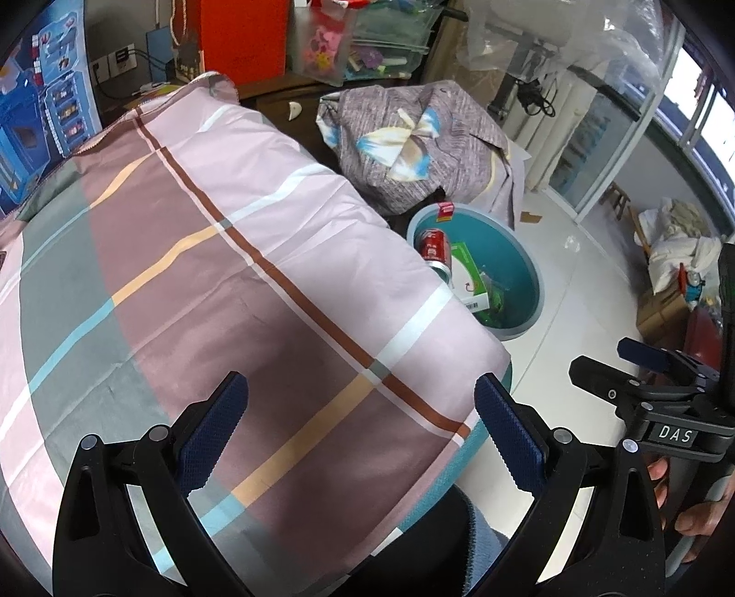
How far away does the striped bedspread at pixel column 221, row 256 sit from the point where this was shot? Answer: 0.234 meters
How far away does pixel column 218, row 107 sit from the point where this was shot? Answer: 0.312 meters
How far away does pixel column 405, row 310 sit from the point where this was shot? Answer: 0.228 meters
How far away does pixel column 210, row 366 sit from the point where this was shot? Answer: 0.185 meters
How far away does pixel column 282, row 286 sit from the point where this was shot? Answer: 0.226 meters
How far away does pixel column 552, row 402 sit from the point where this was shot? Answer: 0.723 meters
